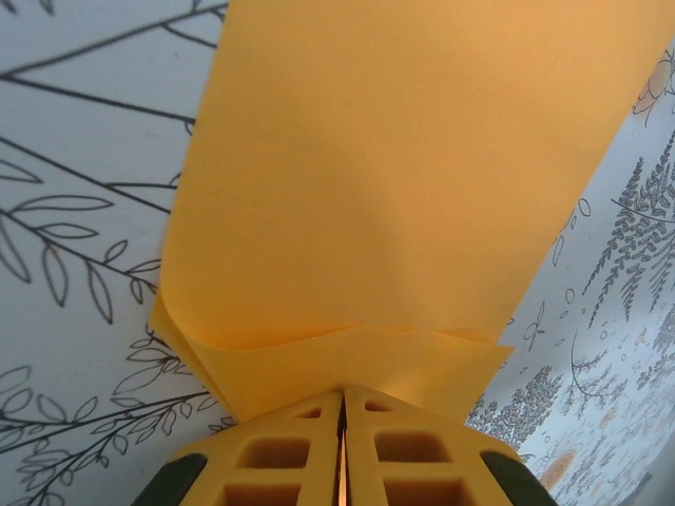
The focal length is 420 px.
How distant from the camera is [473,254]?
0.097 metres

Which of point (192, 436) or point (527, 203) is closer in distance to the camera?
point (192, 436)

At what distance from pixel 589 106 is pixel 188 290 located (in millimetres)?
100

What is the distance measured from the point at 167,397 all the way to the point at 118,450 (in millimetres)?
11

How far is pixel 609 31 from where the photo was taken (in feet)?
0.299

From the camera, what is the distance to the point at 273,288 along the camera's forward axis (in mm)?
70

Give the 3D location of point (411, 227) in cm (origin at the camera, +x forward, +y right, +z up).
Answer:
(8.2, 1.5, 0.5)

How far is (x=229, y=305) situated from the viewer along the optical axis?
6.6 cm

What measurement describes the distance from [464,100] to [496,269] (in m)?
0.047

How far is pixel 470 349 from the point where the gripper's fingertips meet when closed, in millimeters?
41

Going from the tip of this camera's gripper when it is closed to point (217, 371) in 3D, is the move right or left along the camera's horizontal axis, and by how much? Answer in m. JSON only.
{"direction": "left", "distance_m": 0.021}

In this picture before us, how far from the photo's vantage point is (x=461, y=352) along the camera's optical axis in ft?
0.362

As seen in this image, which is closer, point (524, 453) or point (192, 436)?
point (192, 436)

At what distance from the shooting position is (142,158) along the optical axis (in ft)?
0.166

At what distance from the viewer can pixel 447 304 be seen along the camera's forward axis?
100mm

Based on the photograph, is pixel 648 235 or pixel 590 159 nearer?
pixel 590 159

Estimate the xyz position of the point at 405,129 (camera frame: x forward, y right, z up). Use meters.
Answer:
(0.071, 0.012, 0.021)

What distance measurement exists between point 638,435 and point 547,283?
0.329 meters

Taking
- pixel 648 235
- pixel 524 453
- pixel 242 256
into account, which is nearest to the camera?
pixel 242 256

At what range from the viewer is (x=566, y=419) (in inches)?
8.07

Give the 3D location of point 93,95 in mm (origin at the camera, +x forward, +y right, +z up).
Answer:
(45, -26, 17)

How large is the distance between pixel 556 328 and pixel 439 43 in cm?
11.9

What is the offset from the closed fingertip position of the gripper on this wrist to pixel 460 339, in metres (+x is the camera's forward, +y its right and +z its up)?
(0.014, 0.031, 0.012)

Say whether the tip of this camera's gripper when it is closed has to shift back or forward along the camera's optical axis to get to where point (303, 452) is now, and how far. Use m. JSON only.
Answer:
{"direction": "back", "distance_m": 0.022}

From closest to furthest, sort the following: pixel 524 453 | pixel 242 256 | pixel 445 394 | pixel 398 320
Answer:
1. pixel 242 256
2. pixel 398 320
3. pixel 445 394
4. pixel 524 453

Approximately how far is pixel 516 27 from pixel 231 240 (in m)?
0.064

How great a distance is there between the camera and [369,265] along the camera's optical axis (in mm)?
80
